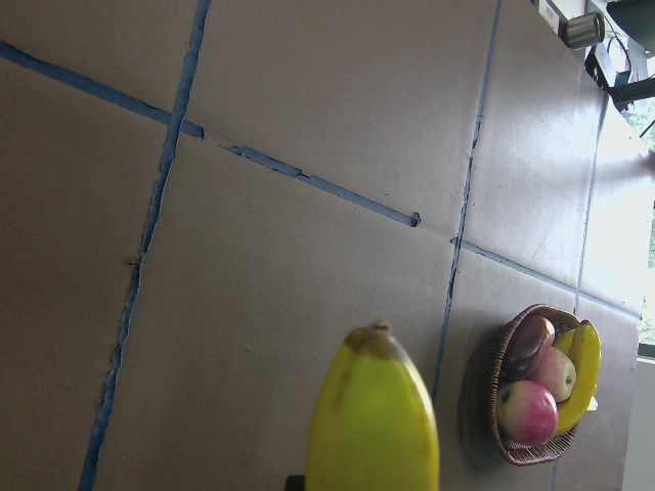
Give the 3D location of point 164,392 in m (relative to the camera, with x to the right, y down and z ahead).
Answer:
(-0.126, 0.111, 0.365)

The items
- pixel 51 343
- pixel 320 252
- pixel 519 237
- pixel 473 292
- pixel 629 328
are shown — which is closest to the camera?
pixel 51 343

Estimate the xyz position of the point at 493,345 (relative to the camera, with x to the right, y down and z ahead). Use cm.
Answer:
(22.8, 13.4, 65.5)

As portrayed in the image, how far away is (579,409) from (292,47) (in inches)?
23.88

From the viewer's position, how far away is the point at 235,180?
0.400m

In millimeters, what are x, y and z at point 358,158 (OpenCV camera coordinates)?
(32, -94, 495)

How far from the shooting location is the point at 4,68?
291 mm

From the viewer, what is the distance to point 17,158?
29.7 centimetres

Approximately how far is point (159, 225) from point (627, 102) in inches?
44.40

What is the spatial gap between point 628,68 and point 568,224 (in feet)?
2.397

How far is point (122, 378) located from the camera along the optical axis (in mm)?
344

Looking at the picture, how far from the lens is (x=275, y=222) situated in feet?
1.406

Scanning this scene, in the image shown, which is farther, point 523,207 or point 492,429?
point 523,207

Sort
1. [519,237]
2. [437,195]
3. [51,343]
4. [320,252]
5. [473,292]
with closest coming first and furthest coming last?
[51,343] → [320,252] → [437,195] → [473,292] → [519,237]

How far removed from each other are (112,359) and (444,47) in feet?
1.658

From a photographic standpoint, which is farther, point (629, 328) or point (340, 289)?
point (629, 328)

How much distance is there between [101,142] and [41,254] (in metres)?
0.085

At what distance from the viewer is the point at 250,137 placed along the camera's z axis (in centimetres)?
40.8

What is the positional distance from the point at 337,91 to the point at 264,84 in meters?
0.086

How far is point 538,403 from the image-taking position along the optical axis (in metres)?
0.617

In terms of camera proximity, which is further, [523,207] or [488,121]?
[523,207]

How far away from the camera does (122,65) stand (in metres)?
0.337

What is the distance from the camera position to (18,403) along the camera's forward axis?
0.302 meters
